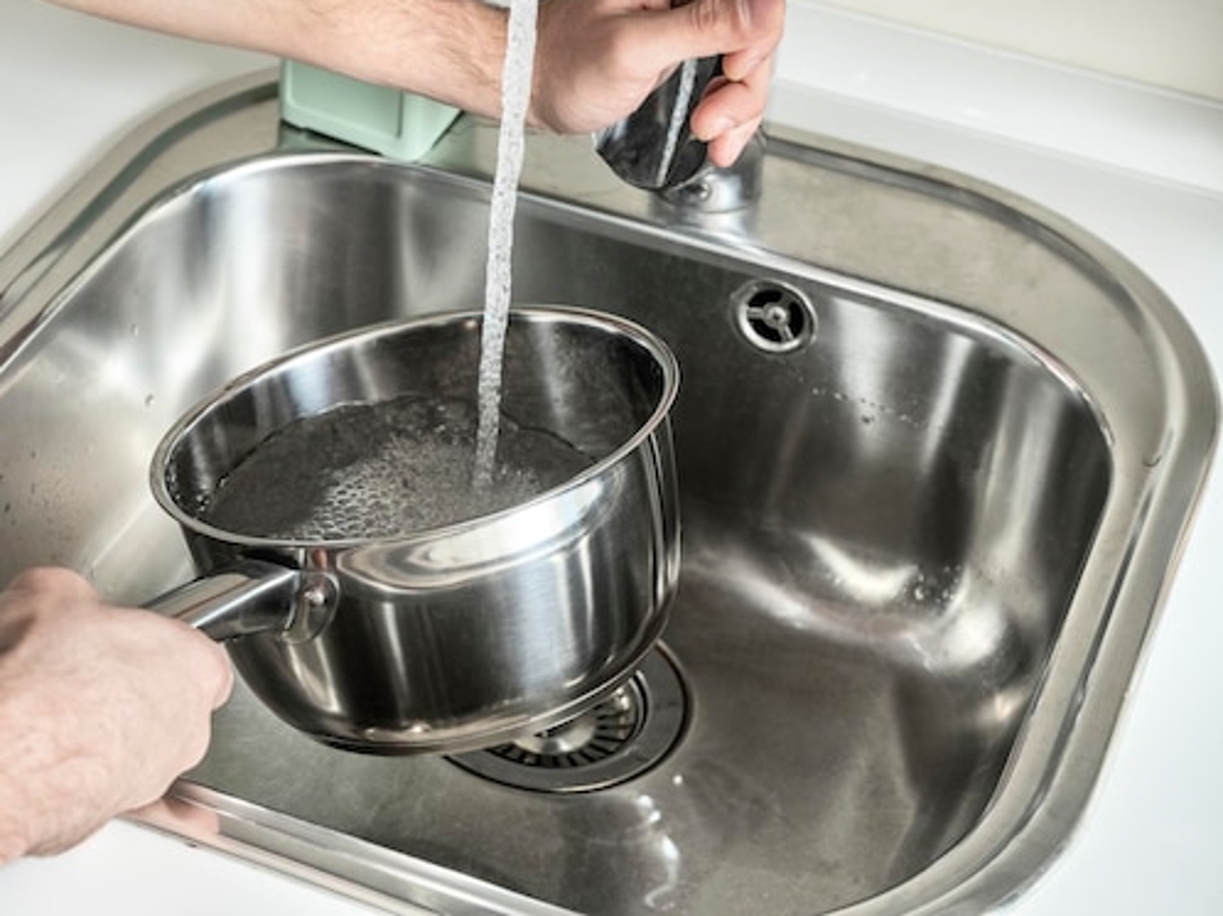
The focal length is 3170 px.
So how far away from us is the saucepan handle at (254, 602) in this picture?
41.8 inches

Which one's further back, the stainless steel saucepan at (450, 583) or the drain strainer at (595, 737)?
the drain strainer

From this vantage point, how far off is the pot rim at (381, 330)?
47.5 inches

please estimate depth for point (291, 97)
52.5 inches

